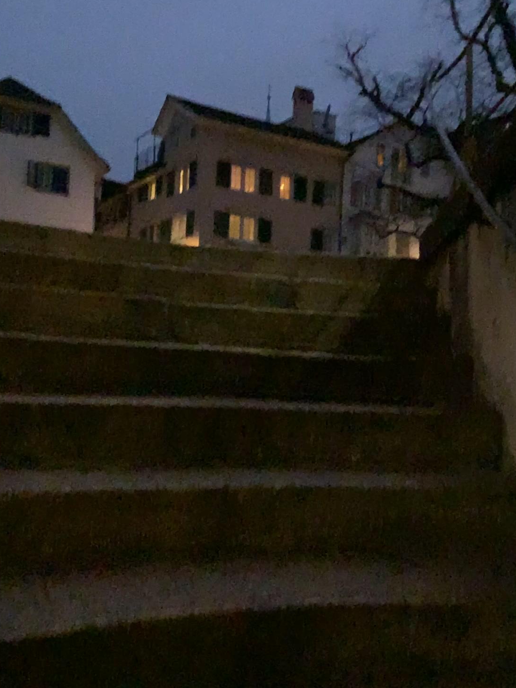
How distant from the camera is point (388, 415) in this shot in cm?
236

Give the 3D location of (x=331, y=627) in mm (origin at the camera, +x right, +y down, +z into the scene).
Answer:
(149, 567, 1522)

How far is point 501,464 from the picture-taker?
2088mm

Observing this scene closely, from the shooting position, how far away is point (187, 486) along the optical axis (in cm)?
178

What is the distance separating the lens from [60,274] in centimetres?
283

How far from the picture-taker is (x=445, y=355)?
271 cm

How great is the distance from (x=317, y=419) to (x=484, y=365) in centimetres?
56

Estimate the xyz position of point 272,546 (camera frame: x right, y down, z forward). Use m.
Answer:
(0.03, 0.48, 1.81)

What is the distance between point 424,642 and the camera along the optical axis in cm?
155

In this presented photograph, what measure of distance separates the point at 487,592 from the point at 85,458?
103cm

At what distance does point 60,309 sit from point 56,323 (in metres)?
0.10

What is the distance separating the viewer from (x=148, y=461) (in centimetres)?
198

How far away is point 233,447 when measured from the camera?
213 centimetres

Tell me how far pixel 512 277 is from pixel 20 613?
1.48 meters

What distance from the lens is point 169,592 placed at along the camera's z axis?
1.59 m

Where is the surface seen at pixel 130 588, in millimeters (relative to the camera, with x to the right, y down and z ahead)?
(-266, 511, 1590)
